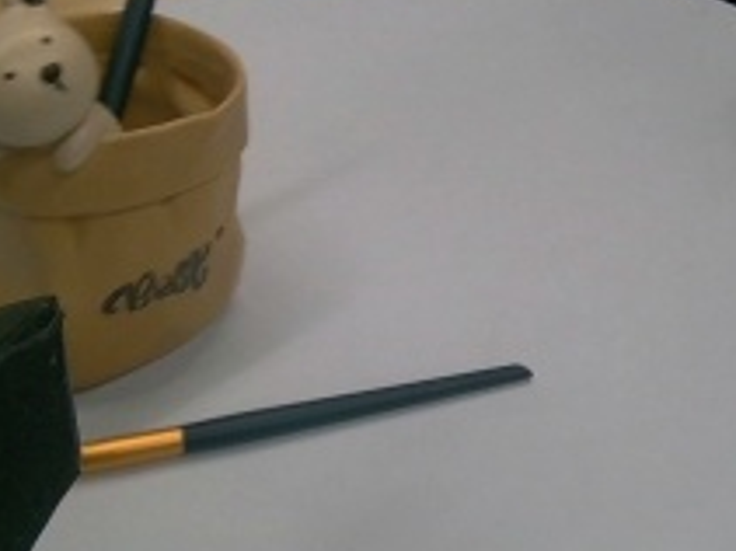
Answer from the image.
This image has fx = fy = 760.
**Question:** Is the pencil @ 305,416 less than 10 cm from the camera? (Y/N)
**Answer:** N

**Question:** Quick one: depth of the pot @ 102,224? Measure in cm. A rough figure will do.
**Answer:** 18 cm, roughly.

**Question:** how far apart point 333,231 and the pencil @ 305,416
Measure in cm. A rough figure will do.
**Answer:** Looks like 9 cm.

